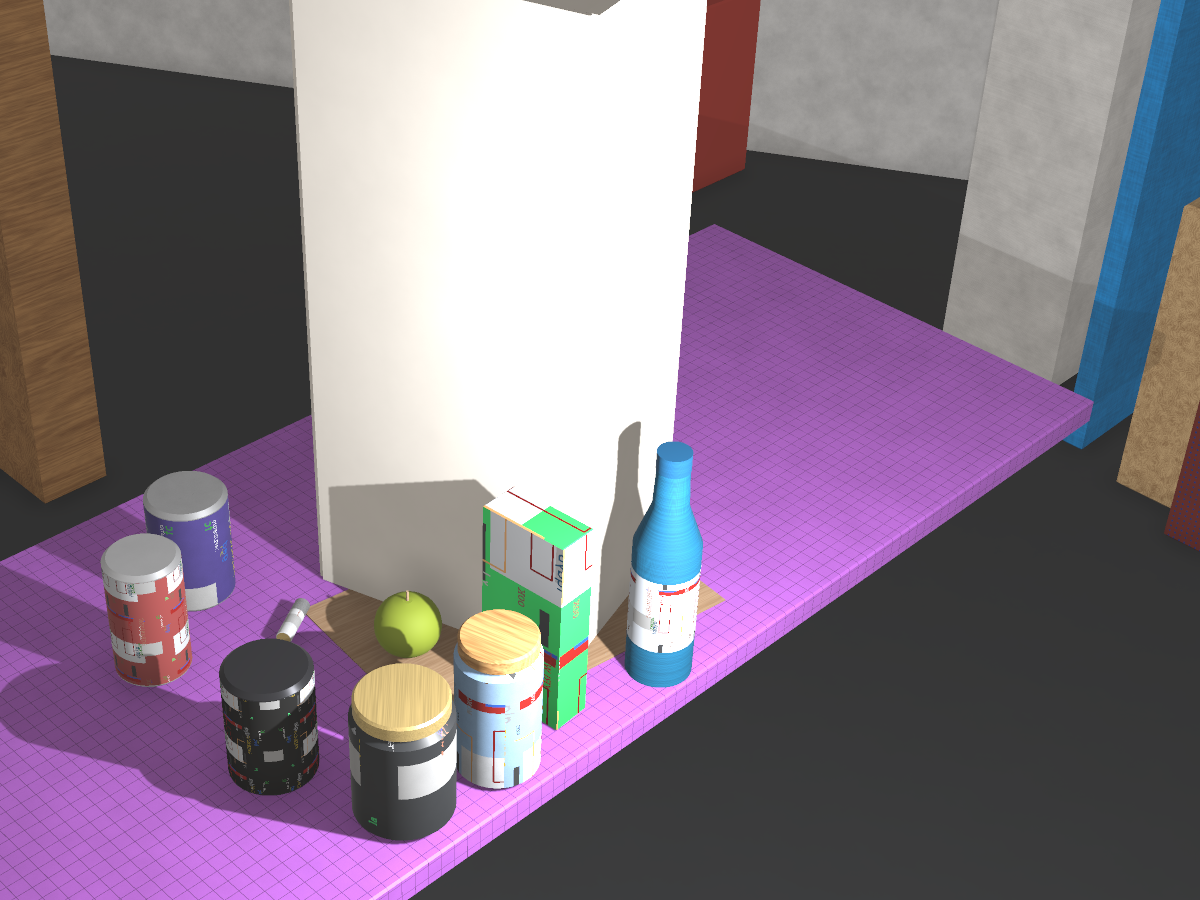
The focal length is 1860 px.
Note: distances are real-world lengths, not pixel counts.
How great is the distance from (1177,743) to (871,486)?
3.099 ft

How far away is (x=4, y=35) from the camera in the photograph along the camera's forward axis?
2.517m

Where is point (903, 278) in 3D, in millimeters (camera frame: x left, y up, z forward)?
(-596, 337, 3647)

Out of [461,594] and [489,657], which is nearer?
[489,657]

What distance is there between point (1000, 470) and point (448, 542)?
63.6 centimetres

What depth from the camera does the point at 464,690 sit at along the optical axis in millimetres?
1465

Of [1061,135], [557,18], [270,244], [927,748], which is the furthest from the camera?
[270,244]

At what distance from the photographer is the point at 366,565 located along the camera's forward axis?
1.693 metres

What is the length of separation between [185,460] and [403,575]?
1.454 m

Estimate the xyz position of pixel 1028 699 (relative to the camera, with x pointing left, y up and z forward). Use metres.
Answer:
(-0.610, -0.355, 2.646)

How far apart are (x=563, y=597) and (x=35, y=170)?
1479 millimetres

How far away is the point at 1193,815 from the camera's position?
2.470 metres

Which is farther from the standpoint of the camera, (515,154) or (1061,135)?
(1061,135)

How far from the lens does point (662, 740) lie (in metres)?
2.545

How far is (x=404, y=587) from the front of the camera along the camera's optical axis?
1.685 metres

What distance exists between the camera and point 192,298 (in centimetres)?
346.8

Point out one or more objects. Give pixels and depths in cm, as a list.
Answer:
- can (195, 532): 163.3 cm
- box (543, 589): 150.4 cm

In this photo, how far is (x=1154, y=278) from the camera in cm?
308.4
